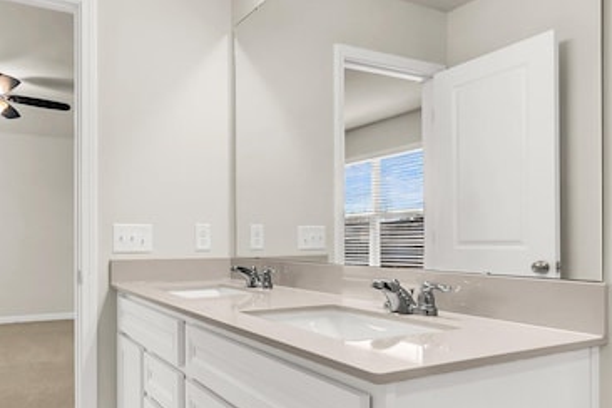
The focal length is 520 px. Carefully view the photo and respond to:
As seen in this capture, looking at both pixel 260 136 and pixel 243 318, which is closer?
pixel 243 318

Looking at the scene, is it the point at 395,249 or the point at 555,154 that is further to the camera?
the point at 395,249

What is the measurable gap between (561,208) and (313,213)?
0.92m

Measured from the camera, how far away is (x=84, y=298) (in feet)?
6.34

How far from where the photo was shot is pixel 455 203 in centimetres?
139

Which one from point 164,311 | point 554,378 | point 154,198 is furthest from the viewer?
point 154,198

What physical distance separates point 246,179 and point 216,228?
25 cm

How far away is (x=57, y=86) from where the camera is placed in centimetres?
429

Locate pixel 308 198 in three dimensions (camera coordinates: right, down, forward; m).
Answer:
(0.00, -0.02, 1.96)

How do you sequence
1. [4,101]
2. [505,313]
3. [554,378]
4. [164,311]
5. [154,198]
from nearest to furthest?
[554,378] → [505,313] → [164,311] → [154,198] → [4,101]

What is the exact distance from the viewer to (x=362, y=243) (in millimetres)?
1686

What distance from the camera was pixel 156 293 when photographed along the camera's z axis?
1.70m

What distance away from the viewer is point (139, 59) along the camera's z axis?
2115 mm

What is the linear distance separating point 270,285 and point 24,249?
5.16 m

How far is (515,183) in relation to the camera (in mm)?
1256

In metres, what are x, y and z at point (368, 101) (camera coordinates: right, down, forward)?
(0.19, -0.32, 1.67)

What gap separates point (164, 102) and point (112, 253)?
0.67 metres

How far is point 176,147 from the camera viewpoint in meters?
2.19

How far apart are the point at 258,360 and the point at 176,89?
4.88 feet

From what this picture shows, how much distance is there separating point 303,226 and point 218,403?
2.96 ft

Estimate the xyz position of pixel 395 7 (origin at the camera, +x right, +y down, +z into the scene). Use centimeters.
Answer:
(25, -56, 156)

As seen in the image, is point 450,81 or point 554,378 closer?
point 554,378

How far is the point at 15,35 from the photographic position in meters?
3.20
